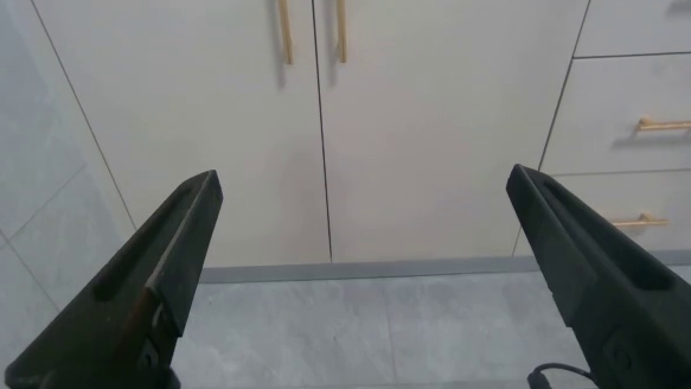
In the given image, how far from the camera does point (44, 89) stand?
23.59 inches

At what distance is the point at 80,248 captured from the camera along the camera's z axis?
671 mm

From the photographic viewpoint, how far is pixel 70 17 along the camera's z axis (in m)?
0.554

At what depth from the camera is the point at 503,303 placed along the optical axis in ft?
3.050

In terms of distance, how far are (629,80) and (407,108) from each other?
38.8cm

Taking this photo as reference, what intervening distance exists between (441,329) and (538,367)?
0.205m

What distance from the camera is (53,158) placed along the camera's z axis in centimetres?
61.5

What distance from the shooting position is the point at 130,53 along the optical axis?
1.936ft

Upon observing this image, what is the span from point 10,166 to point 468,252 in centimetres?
86.4

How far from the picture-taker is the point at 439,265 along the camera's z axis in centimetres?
97.6

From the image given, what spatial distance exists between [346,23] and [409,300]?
2.118 ft

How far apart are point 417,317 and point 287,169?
1.543 ft

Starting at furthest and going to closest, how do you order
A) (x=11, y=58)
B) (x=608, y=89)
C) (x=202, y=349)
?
(x=202, y=349), (x=608, y=89), (x=11, y=58)

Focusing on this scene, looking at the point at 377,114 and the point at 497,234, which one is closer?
the point at 377,114

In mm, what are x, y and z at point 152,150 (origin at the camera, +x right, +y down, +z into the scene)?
(-350, -80, 690)

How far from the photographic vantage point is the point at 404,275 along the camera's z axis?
99.4 cm

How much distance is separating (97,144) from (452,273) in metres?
0.833

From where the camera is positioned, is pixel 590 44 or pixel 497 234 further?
pixel 497 234

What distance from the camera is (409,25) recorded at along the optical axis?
1.950 feet

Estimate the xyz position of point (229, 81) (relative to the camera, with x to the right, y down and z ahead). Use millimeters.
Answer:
(-190, -185, 628)

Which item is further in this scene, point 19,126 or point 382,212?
point 382,212

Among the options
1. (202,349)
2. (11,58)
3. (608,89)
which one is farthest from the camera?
(202,349)

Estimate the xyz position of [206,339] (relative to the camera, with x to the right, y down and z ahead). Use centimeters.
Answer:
(-31.5, 33.0, 86.5)
